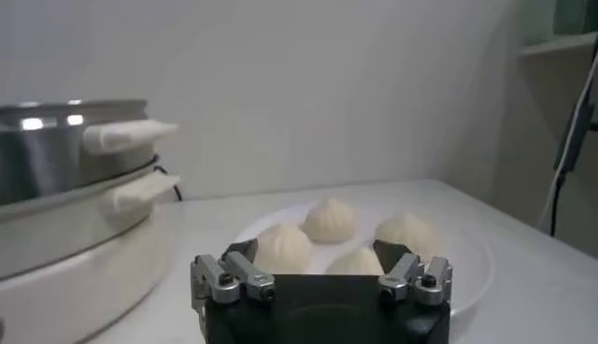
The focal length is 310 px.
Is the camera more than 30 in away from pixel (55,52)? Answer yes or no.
No.
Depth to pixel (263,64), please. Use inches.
Estimated at 23.1 in.
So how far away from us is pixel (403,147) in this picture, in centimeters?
Estimated at 68.3 cm.
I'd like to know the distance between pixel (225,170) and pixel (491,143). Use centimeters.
About 61.5 cm.
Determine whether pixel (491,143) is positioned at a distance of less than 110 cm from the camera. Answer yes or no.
Yes.
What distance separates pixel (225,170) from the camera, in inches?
24.8 in.
